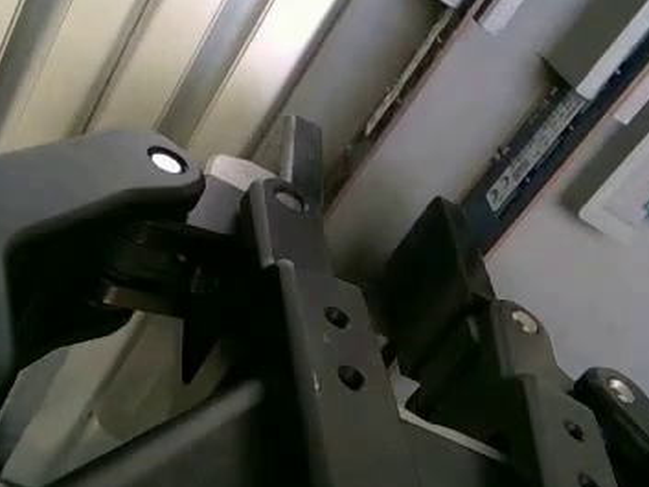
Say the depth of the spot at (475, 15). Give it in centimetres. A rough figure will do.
roughly 15 cm

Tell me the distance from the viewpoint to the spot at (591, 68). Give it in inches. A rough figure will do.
roughly 6 in

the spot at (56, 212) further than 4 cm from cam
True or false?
true

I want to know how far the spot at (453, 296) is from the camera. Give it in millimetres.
roughly 129 mm

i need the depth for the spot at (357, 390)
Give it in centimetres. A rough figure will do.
roughly 8 cm

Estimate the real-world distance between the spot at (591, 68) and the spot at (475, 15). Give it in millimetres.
roughly 28 mm

